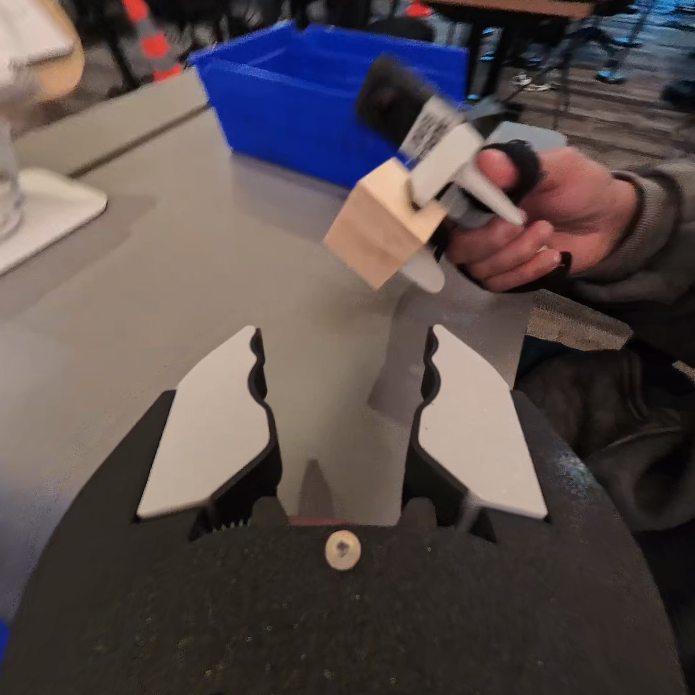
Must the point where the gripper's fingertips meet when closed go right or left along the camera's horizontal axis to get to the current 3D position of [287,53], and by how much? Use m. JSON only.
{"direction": "left", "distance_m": 0.092}

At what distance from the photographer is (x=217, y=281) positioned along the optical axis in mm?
293

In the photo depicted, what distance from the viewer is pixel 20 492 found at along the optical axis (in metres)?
0.189

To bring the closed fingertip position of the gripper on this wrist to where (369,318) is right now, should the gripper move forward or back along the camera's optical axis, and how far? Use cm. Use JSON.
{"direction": "forward", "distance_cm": 12.7}

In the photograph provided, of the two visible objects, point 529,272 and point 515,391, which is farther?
point 529,272

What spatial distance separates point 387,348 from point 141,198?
0.370 meters

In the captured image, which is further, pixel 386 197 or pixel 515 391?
pixel 386 197

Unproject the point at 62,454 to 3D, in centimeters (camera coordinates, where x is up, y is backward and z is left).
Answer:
(-7.4, -20.2, 19.7)

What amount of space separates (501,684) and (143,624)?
0.049m

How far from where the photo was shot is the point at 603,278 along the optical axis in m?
0.244

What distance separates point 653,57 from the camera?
295.0 centimetres

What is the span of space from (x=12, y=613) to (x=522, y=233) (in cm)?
37.2

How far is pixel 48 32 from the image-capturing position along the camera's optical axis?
259 mm

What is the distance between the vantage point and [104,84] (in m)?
2.425

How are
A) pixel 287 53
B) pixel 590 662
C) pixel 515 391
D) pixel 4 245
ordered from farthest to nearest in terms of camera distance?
pixel 287 53, pixel 4 245, pixel 515 391, pixel 590 662

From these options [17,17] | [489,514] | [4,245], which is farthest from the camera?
[4,245]

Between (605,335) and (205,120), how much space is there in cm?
146.9

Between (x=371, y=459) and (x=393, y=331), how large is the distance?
113 millimetres

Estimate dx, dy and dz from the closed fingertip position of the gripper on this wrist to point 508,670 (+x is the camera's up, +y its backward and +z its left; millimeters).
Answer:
(-51, 106, -22)

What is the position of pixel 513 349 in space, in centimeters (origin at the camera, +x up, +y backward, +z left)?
(-0.2, -25.3, -14.4)

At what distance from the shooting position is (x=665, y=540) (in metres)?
0.187

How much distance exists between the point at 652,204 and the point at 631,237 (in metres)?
0.024

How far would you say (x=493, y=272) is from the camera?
212mm

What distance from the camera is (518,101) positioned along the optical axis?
233.0cm

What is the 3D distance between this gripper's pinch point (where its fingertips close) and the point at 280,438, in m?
0.111

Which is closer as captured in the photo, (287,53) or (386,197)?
(386,197)

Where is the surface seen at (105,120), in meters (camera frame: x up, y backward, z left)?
(0.379, -0.487, 0.404)
